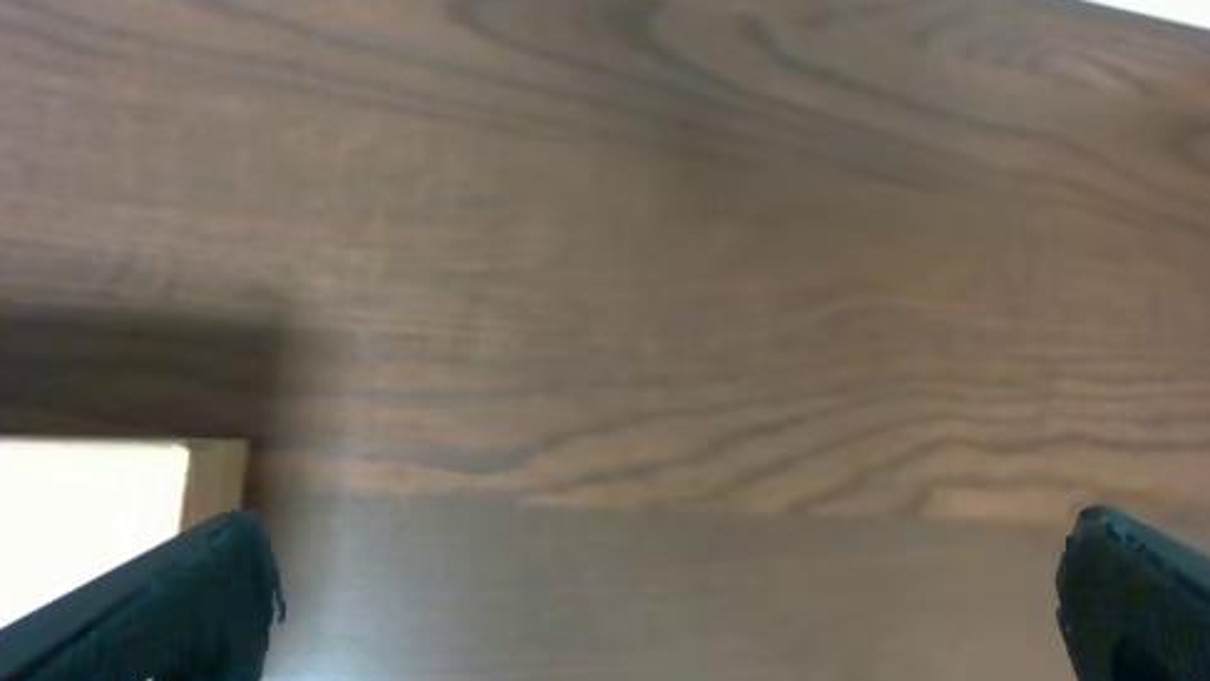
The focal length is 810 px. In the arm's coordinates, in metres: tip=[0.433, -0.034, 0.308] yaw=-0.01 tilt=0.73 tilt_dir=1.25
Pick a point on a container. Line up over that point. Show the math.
Container: pixel (23, 505)
Going straight down, the gripper lands at: (491, 511)
Error right in the picture ≈ -0.156 m
Error up in the picture ≈ 0.002 m
Picture right, in the arm's axes = (cos(yaw), sin(yaw)) = (cos(-0.01), sin(-0.01)) = (1.000, -0.010)
Picture up, in the arm's axes = (-sin(yaw), cos(yaw)) = (0.010, 1.000)
Move = error right · picture right + error up · picture up = -0.156 · (1.000, -0.010) + 0.002 · (0.010, 1.000) = (-0.156, 0.004) m
New position = tip + move = (0.433, -0.034) + (-0.156, 0.004) = (0.277, -0.030) m
Distance to move = √((-0.156)² + 0.004²) = 0.156 m
Already lined up (within 0.02 m)? 0.156 ≥ 0.02, so no
